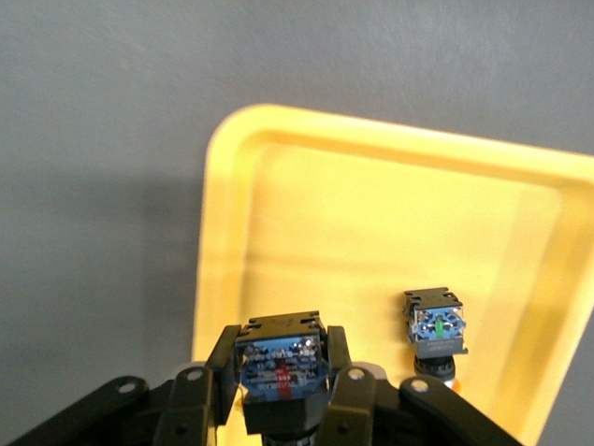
Can you measure the black-bodied button located at (281, 373) to point (557, 66)?
A: 15.4cm B: 24.7cm
B
What's the depth of the black-bodied button located at (281, 373) in this frame?
A: 27.2cm B: 52.9cm C: 14.0cm
C
how far away is point (356, 335) from point (83, 418)
A: 72.2cm B: 39.3cm C: 11.7cm D: 21.4cm
D
